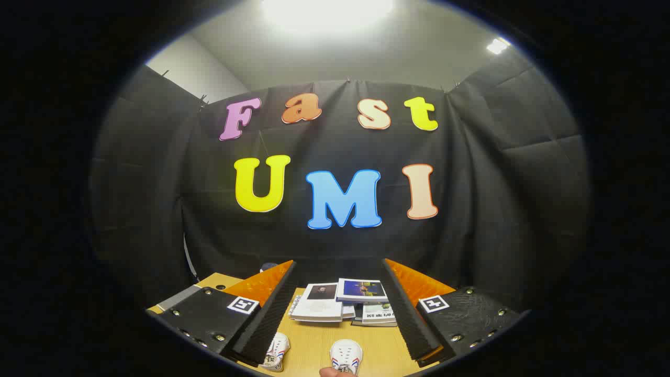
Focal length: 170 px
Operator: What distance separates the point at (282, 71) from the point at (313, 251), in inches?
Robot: around 90.5 in
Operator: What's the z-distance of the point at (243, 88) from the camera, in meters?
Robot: around 1.602 m
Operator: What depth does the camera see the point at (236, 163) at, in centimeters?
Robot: around 86.6 cm
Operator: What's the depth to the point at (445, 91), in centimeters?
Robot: around 79.6 cm
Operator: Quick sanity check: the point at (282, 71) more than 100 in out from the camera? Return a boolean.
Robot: false
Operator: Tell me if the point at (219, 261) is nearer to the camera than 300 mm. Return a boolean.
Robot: false
